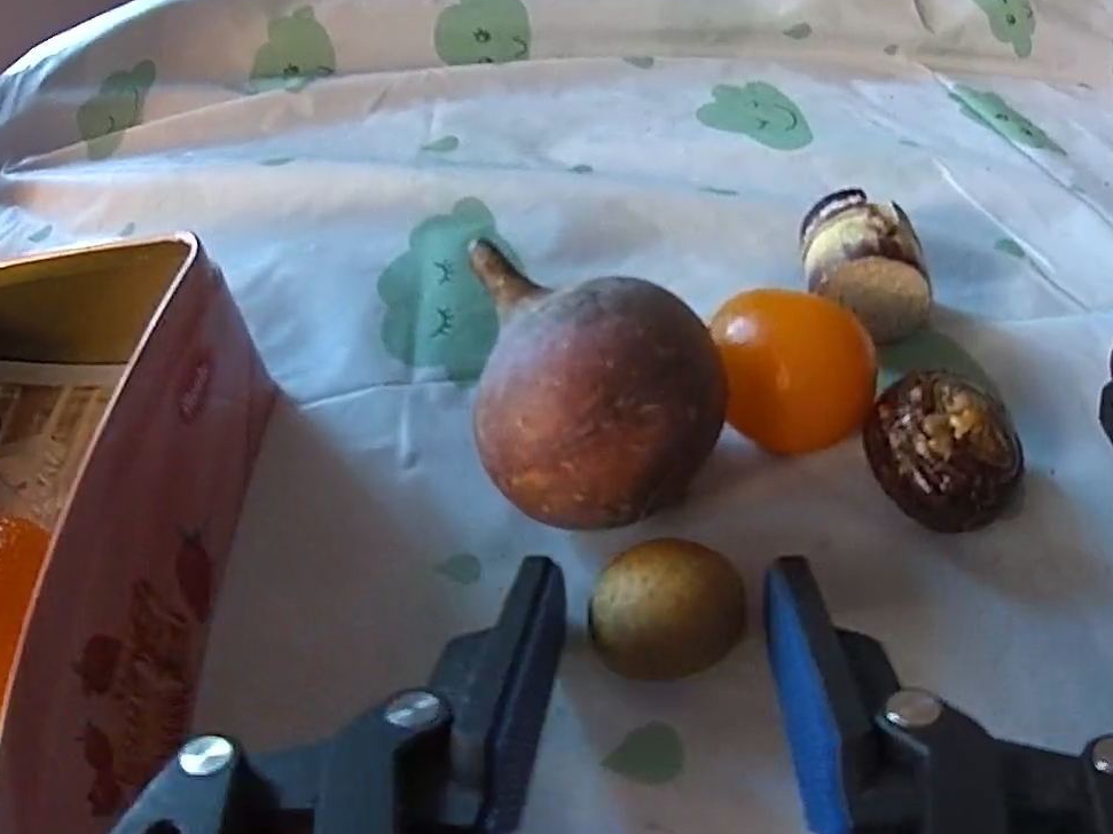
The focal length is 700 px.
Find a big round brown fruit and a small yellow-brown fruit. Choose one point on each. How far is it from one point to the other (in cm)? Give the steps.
Big round brown fruit: pixel (597, 406), depth ≈ 11.2 cm
Small yellow-brown fruit: pixel (666, 607), depth ≈ 10.8 cm
Offset in the image plane ≈ 3.4 cm
Depth offset = 11.2 − 10.8 = 0.4 cm
Distance = √(offset in the image plane² + depth offset²) = √(3.4² + 0.4²) = 3.4 cm
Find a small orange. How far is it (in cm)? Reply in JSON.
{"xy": [793, 368], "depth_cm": 13.8}
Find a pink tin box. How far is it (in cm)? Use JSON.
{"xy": [119, 533], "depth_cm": 9.3}
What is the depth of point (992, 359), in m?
0.178
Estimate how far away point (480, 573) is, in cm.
13.1
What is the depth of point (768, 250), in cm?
20.0
